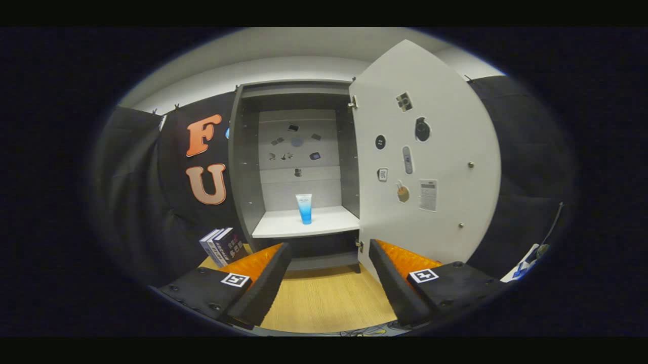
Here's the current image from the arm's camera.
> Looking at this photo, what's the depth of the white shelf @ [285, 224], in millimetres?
About 563mm.
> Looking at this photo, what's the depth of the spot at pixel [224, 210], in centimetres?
About 83.2cm.
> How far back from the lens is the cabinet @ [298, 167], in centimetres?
About 72.8cm.
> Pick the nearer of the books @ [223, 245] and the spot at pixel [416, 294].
The spot at pixel [416, 294].
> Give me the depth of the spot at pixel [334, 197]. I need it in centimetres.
About 78.3cm.
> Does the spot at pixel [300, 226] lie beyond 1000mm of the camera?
No.
